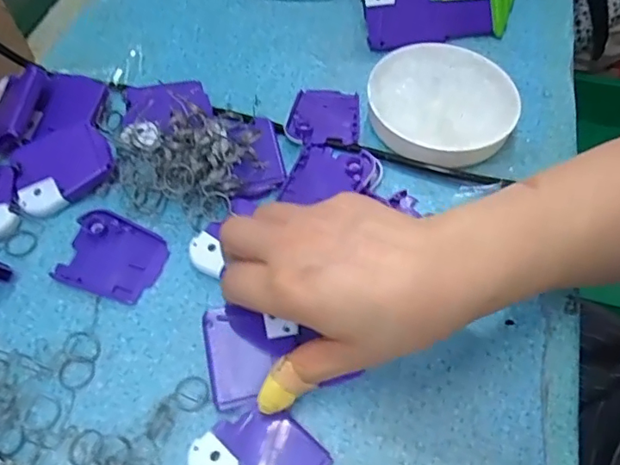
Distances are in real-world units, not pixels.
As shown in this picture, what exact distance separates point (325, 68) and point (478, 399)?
0.898 feet

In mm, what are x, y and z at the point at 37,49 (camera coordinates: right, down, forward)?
(-219, -148, 441)

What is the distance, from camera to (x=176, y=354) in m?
0.303

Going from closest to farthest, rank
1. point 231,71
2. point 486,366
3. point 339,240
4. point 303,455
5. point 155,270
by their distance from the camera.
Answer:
1. point 339,240
2. point 303,455
3. point 486,366
4. point 155,270
5. point 231,71

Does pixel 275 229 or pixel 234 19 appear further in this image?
pixel 234 19

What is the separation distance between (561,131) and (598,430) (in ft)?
0.734

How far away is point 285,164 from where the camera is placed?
1.196ft

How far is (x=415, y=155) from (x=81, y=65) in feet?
0.905

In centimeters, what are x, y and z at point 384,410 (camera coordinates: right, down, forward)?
(4.1, 9.7, 28.6)

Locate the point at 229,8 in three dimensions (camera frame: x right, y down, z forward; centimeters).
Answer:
(-6.9, -19.3, 45.8)

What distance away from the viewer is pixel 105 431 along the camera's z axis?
280mm

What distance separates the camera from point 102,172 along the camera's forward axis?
1.145 feet

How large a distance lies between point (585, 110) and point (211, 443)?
73.0cm

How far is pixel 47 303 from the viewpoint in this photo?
321 mm

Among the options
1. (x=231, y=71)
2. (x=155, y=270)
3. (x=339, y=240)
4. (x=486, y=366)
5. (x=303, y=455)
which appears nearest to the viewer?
(x=339, y=240)

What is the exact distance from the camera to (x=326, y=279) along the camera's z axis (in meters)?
0.235

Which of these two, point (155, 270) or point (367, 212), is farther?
point (155, 270)

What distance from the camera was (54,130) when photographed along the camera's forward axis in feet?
1.205

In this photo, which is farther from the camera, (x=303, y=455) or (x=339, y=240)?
(x=303, y=455)

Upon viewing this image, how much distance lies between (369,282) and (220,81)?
9.83 inches

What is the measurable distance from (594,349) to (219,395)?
321mm

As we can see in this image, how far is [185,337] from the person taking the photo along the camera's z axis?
1.013ft

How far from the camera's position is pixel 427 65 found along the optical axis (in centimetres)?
38.4
